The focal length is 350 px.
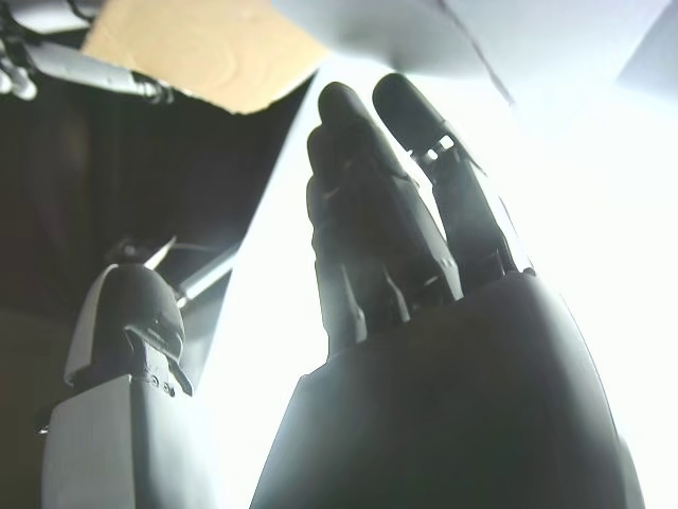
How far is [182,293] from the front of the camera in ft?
1.549

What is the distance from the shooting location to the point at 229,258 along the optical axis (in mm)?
530

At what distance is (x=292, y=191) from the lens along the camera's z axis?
488mm
